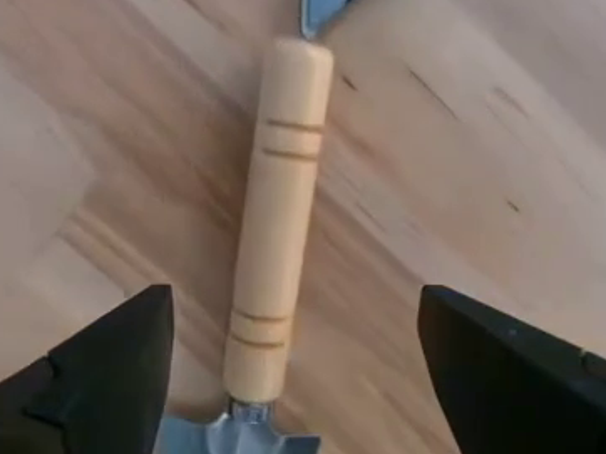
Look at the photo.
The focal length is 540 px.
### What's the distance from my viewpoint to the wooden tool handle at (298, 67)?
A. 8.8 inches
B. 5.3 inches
B

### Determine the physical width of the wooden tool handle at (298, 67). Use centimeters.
1.7 centimeters.

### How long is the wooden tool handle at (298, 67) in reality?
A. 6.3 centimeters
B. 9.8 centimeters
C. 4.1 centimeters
B

